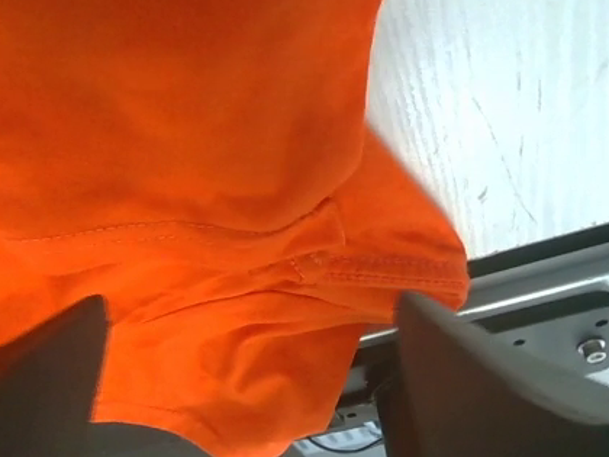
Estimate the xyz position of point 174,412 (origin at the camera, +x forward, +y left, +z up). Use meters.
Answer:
(0.334, 0.079, -0.111)

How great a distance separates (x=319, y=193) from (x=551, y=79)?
0.284ft

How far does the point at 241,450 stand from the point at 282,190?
0.705 ft

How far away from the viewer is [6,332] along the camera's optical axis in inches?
10.21

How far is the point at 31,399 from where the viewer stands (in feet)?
0.303

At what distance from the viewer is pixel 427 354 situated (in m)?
0.124

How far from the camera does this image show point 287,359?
0.304 meters

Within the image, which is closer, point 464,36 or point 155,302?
point 464,36

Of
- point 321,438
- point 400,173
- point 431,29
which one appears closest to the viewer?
point 431,29

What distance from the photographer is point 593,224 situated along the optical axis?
0.255 m

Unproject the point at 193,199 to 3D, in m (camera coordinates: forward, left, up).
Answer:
(0.192, 0.038, 0.010)

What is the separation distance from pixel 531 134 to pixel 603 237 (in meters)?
0.086

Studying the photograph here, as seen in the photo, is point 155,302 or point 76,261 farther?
point 155,302

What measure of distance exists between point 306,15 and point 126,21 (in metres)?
0.051

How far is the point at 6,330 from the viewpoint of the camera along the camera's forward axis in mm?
258

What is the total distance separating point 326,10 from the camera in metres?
0.163

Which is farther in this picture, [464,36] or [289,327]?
[289,327]

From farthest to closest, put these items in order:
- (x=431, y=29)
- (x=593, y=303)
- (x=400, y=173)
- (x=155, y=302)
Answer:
(x=593, y=303) → (x=155, y=302) → (x=400, y=173) → (x=431, y=29)

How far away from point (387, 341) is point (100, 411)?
17.1cm

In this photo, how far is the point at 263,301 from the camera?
262 mm

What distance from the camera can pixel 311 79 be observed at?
17.9cm

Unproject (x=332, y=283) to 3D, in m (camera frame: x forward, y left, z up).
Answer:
(0.236, -0.011, -0.023)

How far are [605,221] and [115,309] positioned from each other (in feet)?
0.725
